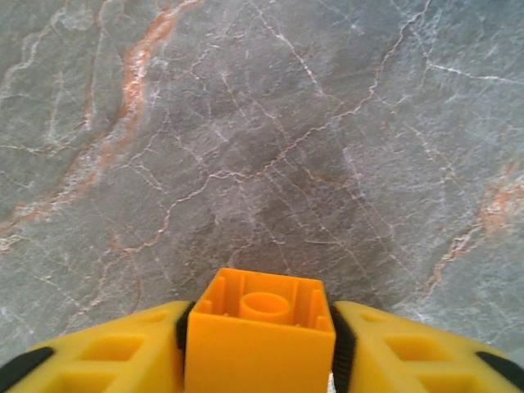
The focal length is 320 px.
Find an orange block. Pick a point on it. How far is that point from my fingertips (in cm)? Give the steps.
Where the fingertips would meet: pixel (262, 316), depth ≈ 9.4 cm
Orange block: pixel (260, 331), depth ≈ 7.0 cm
Ahead = object depth − fingertip depth = 7.0 − 9.4 = -2.4 cm
Right of the fingertips ≈ -0.1 cm
Down from the fingertips ≈ -0.5 cm
Distance = √(ahead² + right² + down²) = √((-2.4)² + (-0.1)² + (-0.5)²) = 2.5 cm
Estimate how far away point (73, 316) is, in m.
0.11
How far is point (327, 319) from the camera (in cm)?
7.3
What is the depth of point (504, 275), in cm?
9.2
